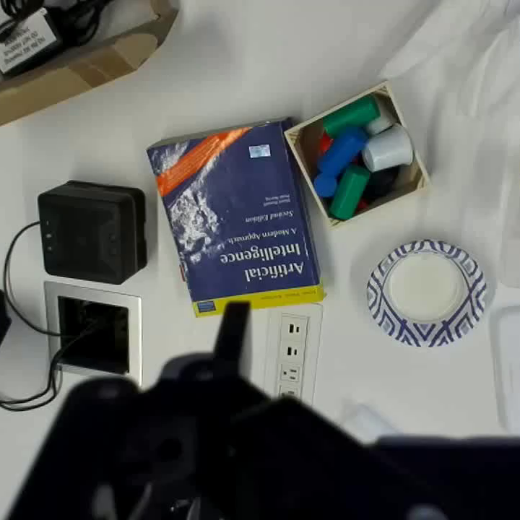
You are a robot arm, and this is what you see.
Question: Depth to the blue book, please.
Options: 68.0 centimetres | 38.3 centimetres
Answer: 68.0 centimetres

Question: Planning a pinch grasp on the blue book: how wide is it?
Options: 50.1 centimetres | 83.0 centimetres | 30.2 centimetres | 18.2 centimetres
Answer: 18.2 centimetres

Question: Estimate depth: the power strip.
Options: 344.2 centimetres | 719.9 centimetres | 78.7 centimetres | 164.6 centimetres
Answer: 78.7 centimetres

Question: Judging from the image, how far is the power strip at (291, 354) from the blue book at (240, 216)?
Options: 10.4 centimetres | 23.3 centimetres | 35.0 centimetres | 15.6 centimetres
Answer: 23.3 centimetres

